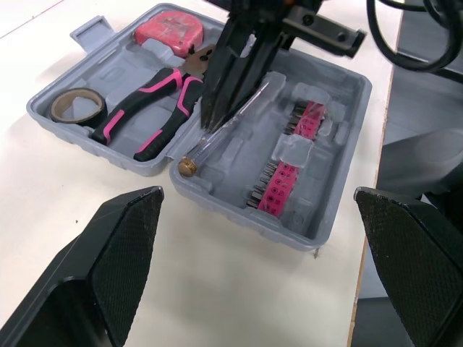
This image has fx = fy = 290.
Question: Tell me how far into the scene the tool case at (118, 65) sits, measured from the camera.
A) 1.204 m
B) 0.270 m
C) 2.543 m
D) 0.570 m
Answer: B

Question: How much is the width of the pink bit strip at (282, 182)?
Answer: 0.017 m

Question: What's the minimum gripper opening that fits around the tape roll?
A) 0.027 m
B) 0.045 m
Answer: B

